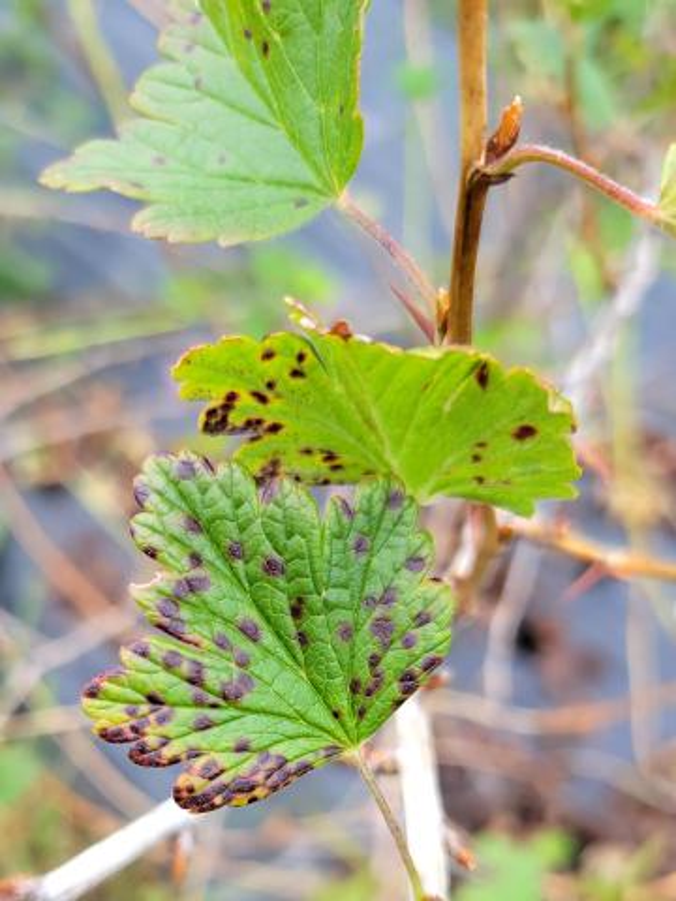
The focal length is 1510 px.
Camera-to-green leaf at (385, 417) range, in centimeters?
14 cm
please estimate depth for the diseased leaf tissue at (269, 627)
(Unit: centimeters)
14 cm
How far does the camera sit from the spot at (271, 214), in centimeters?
15 cm
